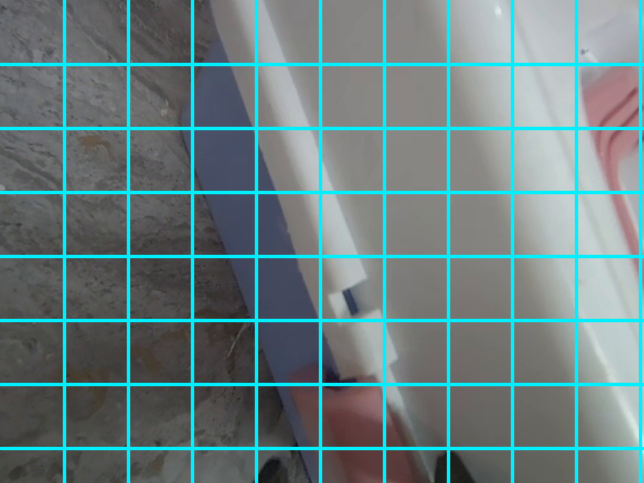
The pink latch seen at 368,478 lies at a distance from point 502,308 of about 46 millimetres.
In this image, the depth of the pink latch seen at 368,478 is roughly 93 millimetres.
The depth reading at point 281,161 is 102 millimetres.
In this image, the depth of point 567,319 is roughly 68 millimetres.
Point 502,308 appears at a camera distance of 75 millimetres.
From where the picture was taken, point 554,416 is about 73 millimetres away.
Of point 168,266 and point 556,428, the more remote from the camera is point 168,266.
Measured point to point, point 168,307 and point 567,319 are 129 millimetres apart.
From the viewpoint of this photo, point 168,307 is 157 millimetres away.
